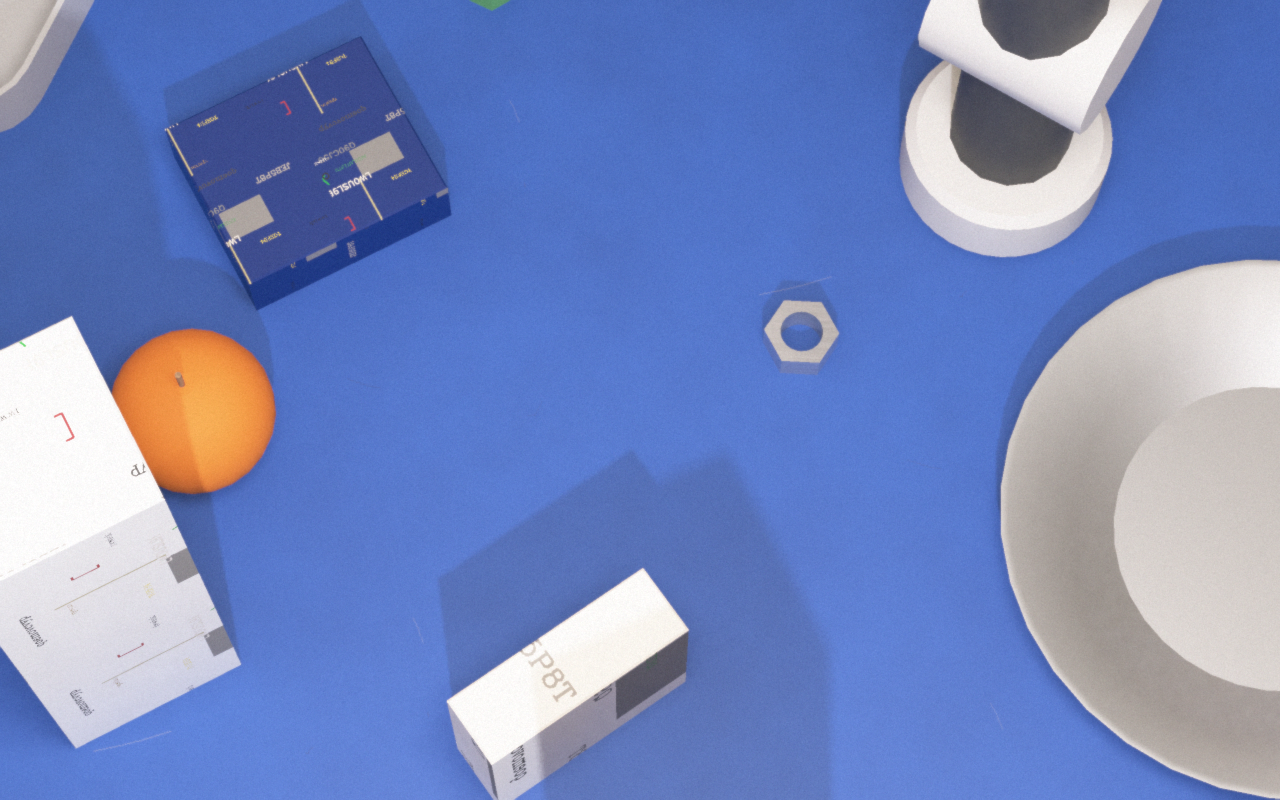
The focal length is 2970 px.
[request] From the spot at (1142,266), how far is the box @ (570,687)? Use a full sentence.
[reply] The real-world distance between the spot at (1142,266) and the box @ (570,687) is approximately 0.307 m.
[request] Tell me the distance between the camera and the spot at (1023,397). Use a full sentence.
[reply] The spot at (1023,397) has a depth from the camera of 1.173 m.
[request] Depth to the nut @ (806,317), please. Use a full sentence.
[reply] The distance between the lens and the nut @ (806,317) is 1.176 m.
[request] Using depth, how far is the nut @ (806,317) from the spot at (1110,125)? Tell me briefly.
[reply] The nut @ (806,317) and the spot at (1110,125) are 0.143 m apart.
[request] how far apart the spot at (882,602) and the spot at (963,36)
Use a full sentence.
[reply] The direct distance between the spot at (882,602) and the spot at (963,36) works out to 0.223 m.
